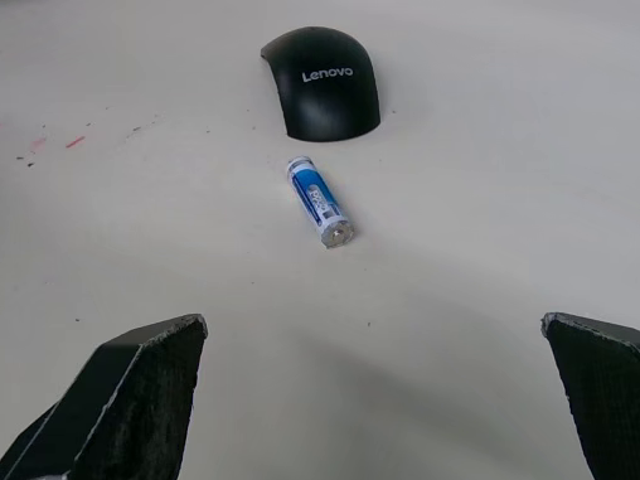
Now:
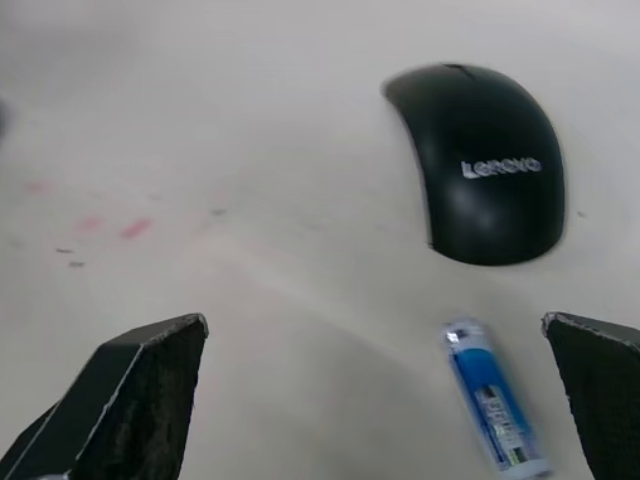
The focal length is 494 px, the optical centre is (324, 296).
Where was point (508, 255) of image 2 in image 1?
[338, 130]
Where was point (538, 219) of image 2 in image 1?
[356, 106]
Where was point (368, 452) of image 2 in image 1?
[234, 231]
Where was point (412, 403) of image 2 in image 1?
[267, 208]
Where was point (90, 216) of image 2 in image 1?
[40, 138]
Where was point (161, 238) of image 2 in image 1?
[94, 145]
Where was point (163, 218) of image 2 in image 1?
[95, 134]
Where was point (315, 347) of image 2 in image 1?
[202, 186]
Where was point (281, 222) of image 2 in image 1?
[182, 129]
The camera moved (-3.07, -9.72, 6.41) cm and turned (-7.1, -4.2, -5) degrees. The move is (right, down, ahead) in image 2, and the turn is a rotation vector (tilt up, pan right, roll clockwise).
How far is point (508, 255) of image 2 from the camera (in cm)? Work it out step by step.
In image 1: (338, 130)
Lens distortion: small
Without the rotation = (338, 130) rotated by (7.1, 4.2, 5) degrees = (394, 61)
Parallax in y = 61 - 255 = -194 px
Pixels from centre = 61 - 296 = -235 px
Depth = (focal length * move down - pixels from centre * move ahead) / parallax = (494 * (-9.72) - (-235) * 6.41) / (-194) = (-4801.68 - (-1506.35)) / (-194) = -3295.33 / (-194) = 17.0 cm
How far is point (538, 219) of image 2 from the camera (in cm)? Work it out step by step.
In image 1: (356, 106)
Lens distortion: small
Without the rotation = (356, 106) rotated by (7.1, 4.2, 5) degrees = (416, 35)
Parallax in y = 35 - 219 = -184 px
Pixels from centre = 35 - 296 = -261 px
Depth = (focal length * move down - pixels from centre * move ahead) / parallax = (494 * (-9.72) - (-261) * 6.41) / (-184) = (-4801.68 - (-1673.01)) / (-184) = -3128.67 / (-184) = 17.0 cm
